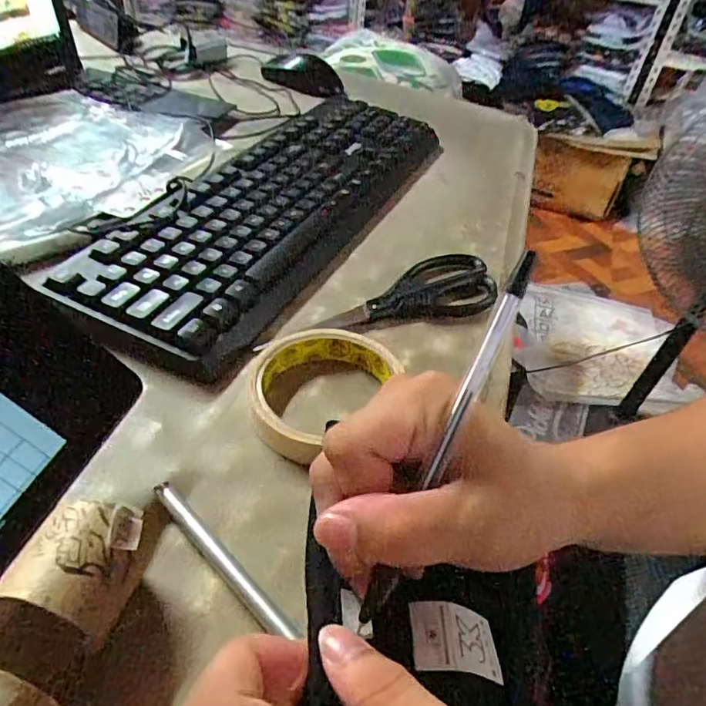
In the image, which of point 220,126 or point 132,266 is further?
point 220,126

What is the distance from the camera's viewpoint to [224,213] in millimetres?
414

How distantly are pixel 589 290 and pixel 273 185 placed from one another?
1845mm

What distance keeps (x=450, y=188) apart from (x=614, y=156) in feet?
7.410

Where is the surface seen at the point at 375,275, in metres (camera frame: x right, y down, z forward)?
(0.018, -0.062, 0.426)

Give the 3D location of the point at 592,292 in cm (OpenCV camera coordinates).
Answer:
(90.8, -22.9, 200.9)

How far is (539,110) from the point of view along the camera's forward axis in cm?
213.7

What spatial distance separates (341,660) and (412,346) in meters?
0.224

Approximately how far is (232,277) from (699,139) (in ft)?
7.968

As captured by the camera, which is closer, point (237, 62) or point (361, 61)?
point (237, 62)

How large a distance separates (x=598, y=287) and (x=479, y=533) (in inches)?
83.46

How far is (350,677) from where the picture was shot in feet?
0.512

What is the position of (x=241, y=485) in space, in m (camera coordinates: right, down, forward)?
(-0.056, 0.067, 0.268)

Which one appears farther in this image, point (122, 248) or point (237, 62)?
point (237, 62)

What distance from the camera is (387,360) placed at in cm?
31.8

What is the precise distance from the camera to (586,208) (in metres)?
2.449

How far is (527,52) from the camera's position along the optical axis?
2497 mm

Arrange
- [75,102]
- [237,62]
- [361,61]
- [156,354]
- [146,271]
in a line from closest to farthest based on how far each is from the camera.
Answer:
[156,354] < [146,271] < [75,102] < [237,62] < [361,61]

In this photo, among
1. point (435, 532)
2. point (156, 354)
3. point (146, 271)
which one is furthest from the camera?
point (146, 271)

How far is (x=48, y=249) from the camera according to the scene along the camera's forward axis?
376mm

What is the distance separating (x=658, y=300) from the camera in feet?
6.721

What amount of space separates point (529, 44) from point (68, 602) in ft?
9.595

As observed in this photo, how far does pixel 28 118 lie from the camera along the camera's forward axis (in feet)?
1.652
